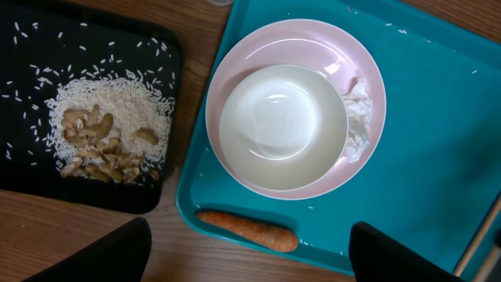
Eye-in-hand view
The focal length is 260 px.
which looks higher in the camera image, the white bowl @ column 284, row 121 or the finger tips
the white bowl @ column 284, row 121

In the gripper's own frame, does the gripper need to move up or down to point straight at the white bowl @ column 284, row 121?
down

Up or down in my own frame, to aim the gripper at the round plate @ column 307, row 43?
up

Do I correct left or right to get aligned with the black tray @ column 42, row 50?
left

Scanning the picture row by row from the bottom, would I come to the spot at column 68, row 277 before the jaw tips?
yes

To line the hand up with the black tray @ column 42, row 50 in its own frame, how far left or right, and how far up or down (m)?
left: 0.212 m and up: 0.042 m

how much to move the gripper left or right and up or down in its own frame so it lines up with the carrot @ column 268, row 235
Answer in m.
right: 0.021 m and down: 0.154 m

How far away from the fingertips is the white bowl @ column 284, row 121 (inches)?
7.6 in

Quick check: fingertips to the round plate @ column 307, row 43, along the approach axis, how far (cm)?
20.2 cm

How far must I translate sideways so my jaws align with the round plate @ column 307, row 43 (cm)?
right: 5.7 cm

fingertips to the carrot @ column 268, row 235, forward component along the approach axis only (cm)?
14.5 cm

